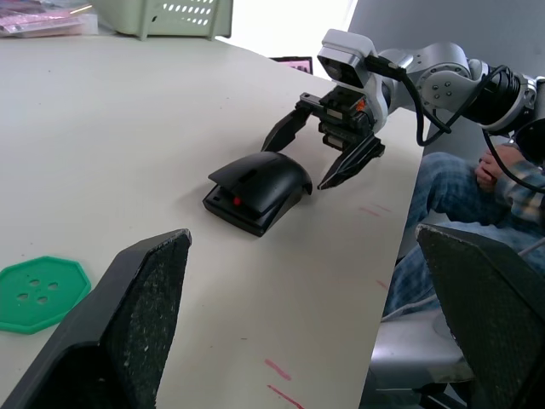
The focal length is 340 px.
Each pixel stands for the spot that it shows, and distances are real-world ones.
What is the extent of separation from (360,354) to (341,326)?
0.064ft

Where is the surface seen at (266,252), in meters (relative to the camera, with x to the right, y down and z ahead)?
(-0.007, 0.034, 0.249)

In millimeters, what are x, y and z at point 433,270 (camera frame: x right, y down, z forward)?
(46, 18, 97)

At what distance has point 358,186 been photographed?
367 mm

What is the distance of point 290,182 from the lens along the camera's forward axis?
0.29m

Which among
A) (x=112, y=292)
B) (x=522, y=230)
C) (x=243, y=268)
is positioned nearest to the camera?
(x=112, y=292)

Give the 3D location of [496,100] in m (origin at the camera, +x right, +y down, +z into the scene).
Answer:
(0.237, -0.114, 0.358)

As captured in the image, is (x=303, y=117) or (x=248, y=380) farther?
(x=303, y=117)

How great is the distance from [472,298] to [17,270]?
8.40 inches

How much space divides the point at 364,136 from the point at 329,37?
0.10m

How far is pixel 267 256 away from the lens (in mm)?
245

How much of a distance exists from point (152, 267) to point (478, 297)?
0.240 ft

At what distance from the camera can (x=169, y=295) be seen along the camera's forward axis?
0.08m

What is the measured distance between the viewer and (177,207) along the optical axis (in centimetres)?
26.7

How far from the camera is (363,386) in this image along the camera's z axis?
0.588 ft

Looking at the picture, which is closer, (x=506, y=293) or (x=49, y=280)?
(x=506, y=293)

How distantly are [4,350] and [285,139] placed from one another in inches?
11.40

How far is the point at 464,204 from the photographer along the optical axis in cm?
98.9

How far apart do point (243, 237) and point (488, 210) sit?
3.211 feet

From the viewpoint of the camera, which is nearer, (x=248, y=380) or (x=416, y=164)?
(x=248, y=380)

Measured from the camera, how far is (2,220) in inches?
8.37

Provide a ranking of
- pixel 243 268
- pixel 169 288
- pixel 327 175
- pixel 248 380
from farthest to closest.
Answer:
pixel 327 175, pixel 243 268, pixel 248 380, pixel 169 288

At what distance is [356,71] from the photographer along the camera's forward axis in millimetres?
285
